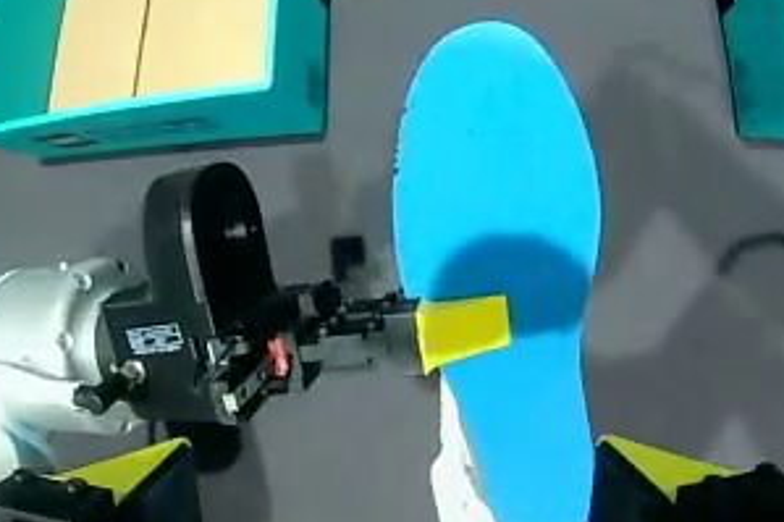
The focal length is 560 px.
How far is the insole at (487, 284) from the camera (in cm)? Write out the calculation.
Actual size ≈ 8.1 cm
Endpoints: (402, 284), (591, 284)
Size in the image = 591 - 402 = 189 px
Depth = focal length × actual size / size in the image = 560 × 8.1 / 189 = 24.0 cm
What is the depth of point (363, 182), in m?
0.51
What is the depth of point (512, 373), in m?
0.24
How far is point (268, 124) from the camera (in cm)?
47.8
